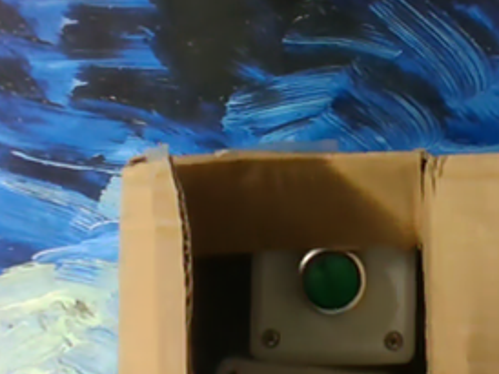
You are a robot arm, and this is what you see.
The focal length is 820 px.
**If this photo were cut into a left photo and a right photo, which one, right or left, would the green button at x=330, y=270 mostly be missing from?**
Left

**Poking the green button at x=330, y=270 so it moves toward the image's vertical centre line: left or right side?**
Right

